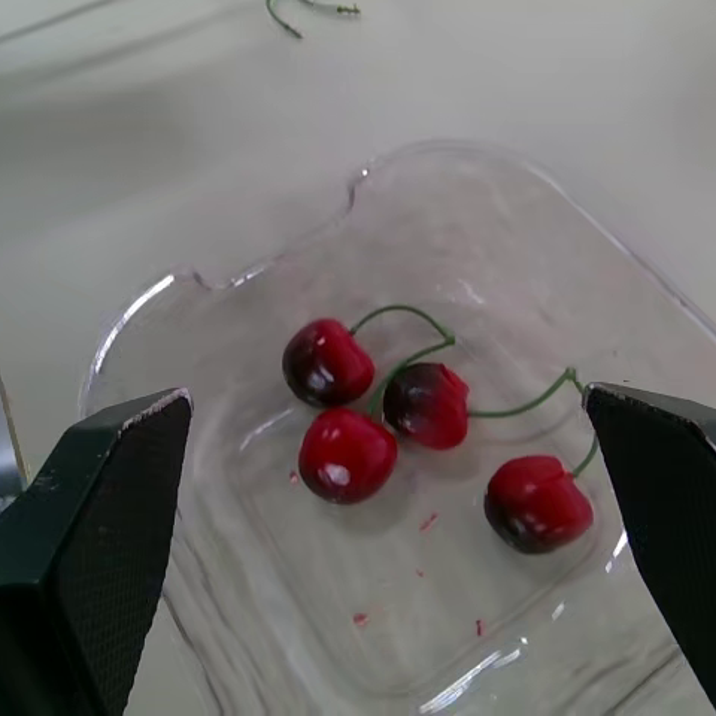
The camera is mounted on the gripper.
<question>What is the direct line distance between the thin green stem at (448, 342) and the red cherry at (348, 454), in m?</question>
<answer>My estimate is 0.063 m.</answer>
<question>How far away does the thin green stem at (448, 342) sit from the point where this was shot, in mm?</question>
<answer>Maybe 226 mm.</answer>
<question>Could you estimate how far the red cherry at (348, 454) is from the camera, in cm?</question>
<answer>Its depth is about 19.3 cm.</answer>
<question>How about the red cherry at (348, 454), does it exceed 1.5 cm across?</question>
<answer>yes</answer>
